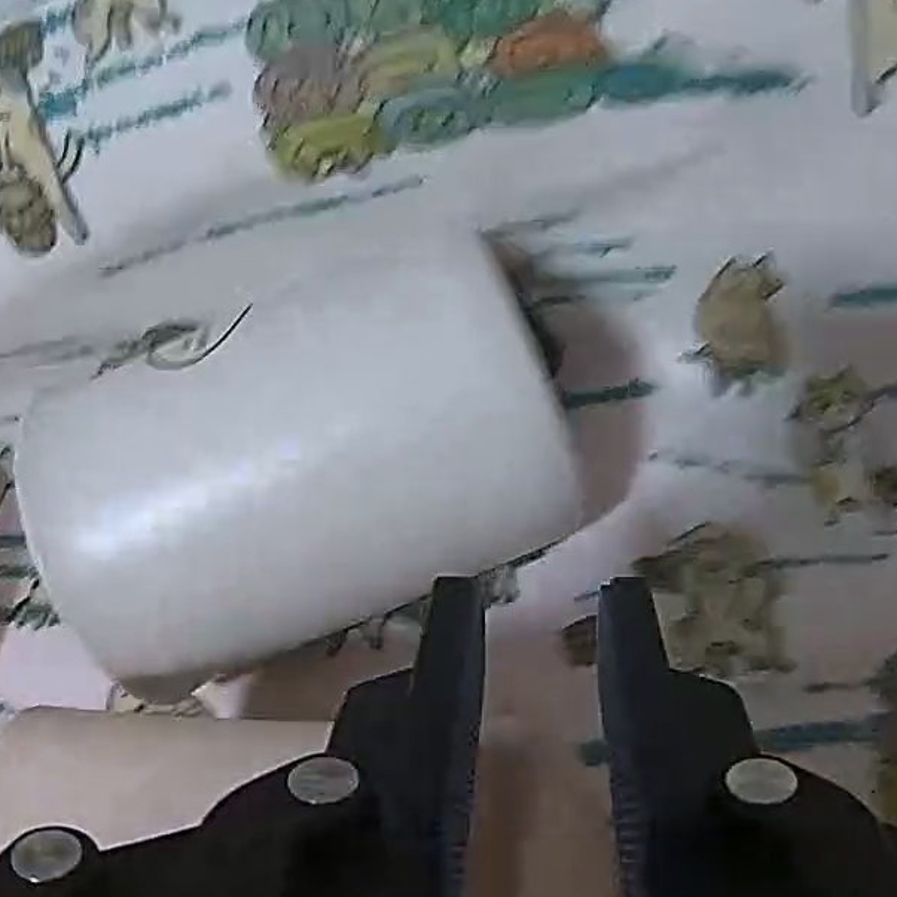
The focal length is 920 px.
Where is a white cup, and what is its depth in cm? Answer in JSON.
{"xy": [301, 451], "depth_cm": 17.1}
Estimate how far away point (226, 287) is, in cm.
21.1
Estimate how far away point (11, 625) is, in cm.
24.8
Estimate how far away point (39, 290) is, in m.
0.21
